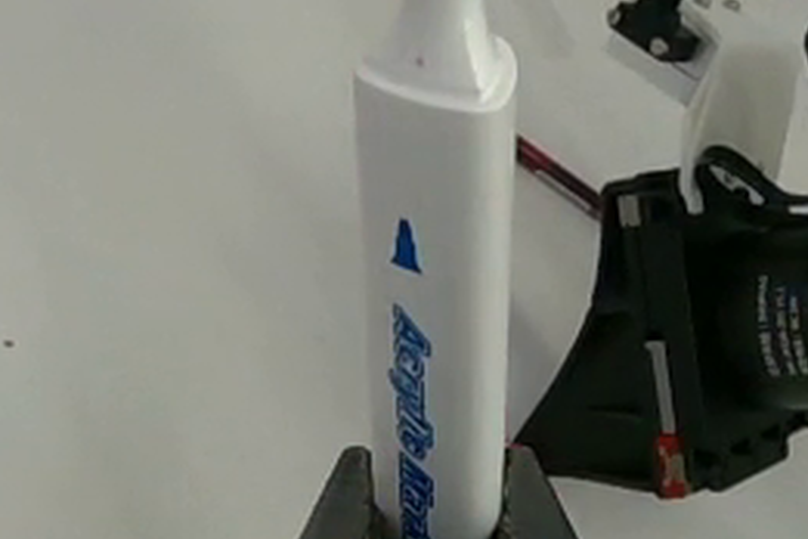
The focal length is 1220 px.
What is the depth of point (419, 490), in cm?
11.0
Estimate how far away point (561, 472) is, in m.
0.429
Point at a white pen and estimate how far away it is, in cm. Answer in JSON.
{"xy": [438, 199], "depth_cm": 9.1}
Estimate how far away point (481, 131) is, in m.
0.087
